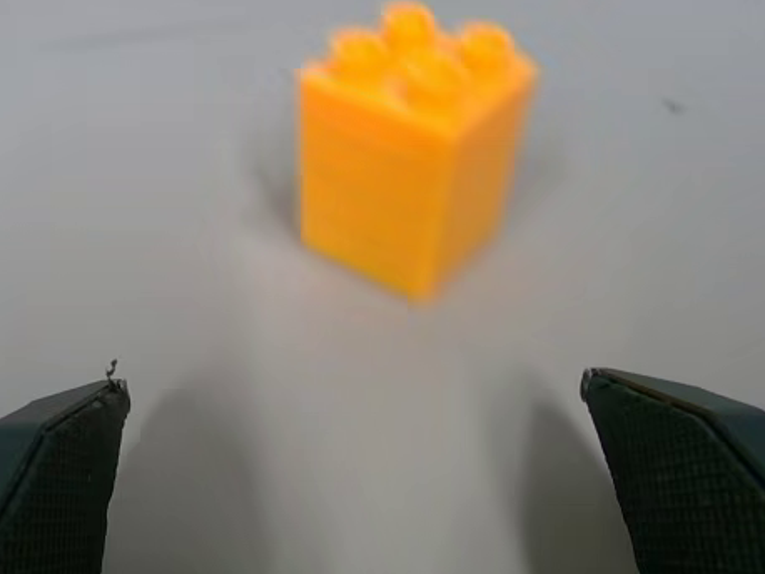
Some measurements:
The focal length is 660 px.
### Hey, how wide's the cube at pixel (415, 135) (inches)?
about 1.6 inches

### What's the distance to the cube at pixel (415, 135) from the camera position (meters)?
about 0.101 meters

